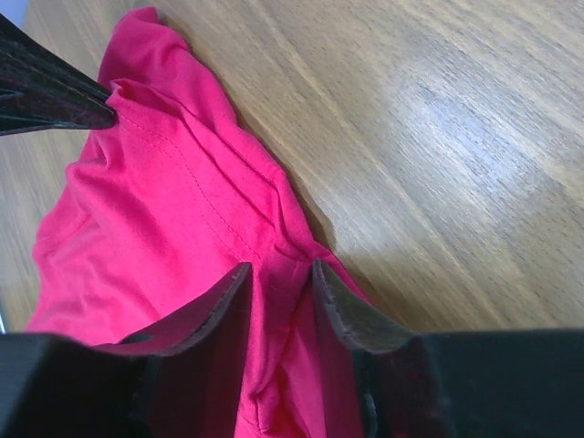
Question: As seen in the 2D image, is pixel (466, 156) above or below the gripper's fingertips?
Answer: above

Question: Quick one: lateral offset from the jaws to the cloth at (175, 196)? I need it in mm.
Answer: 55 to the left

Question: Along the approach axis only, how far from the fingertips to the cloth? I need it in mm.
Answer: 47

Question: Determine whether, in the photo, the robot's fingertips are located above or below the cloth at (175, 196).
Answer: below

